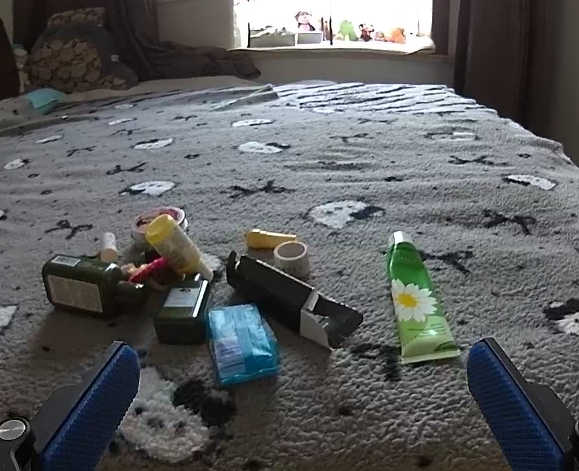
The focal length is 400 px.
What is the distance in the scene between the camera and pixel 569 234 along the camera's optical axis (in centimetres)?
43.6

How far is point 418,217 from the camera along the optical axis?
0.495m

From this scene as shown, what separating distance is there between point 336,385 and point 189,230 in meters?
0.293

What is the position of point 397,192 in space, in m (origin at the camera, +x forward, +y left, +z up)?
(0.559, -0.152, 0.061)

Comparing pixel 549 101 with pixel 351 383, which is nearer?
pixel 351 383

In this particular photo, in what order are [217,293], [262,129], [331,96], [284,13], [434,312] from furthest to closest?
[284,13]
[331,96]
[262,129]
[217,293]
[434,312]

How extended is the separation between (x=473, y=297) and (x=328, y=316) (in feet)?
0.483

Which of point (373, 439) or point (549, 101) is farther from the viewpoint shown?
point (549, 101)

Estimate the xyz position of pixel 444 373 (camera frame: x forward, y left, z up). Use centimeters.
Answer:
(26.7, -11.2, -10.0)

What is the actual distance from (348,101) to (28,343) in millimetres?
1079

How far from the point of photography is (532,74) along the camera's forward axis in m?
1.531

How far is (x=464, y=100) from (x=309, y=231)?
0.935 metres

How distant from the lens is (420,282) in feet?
1.172

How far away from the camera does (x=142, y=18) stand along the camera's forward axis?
5.147 feet

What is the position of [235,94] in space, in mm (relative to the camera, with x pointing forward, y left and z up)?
(1250, 176, 454)

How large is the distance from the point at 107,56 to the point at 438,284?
1.807 meters

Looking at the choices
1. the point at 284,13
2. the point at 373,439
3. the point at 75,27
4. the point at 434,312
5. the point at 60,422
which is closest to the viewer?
the point at 60,422

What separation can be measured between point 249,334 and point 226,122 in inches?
28.66

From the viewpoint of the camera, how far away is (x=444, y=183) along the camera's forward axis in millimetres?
574

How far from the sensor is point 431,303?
0.328 m

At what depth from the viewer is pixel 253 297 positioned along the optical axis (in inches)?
14.01

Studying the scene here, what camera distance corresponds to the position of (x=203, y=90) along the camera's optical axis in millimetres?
1358

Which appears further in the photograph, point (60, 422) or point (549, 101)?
point (549, 101)
